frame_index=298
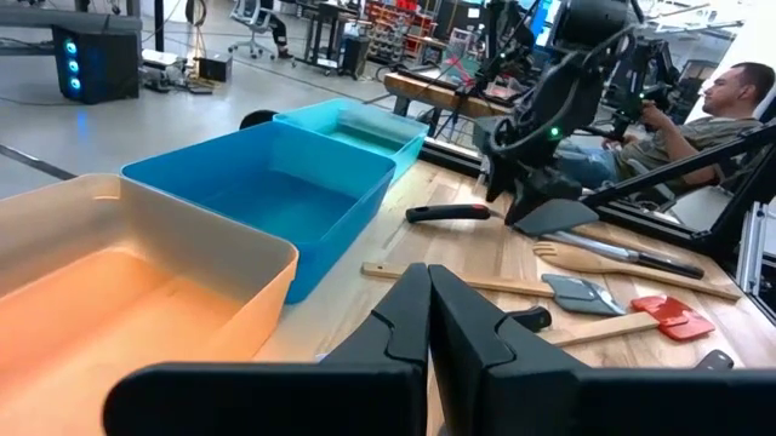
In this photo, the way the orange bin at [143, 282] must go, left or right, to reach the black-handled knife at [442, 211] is right.
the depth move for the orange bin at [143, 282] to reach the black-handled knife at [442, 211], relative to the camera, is farther
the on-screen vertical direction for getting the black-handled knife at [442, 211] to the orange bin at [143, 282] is down
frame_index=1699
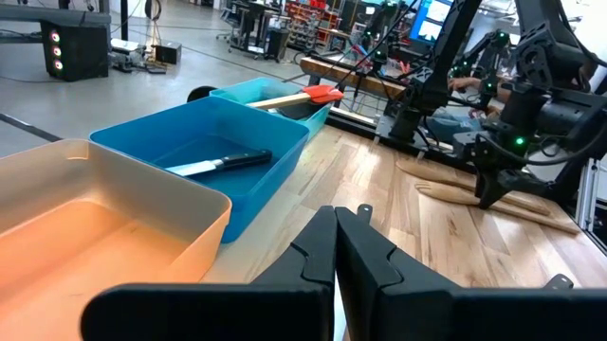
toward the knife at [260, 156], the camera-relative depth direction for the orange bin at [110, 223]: farther
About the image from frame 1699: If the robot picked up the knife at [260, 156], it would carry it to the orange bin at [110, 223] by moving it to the left in the frame.
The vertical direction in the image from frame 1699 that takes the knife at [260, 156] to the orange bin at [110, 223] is down.
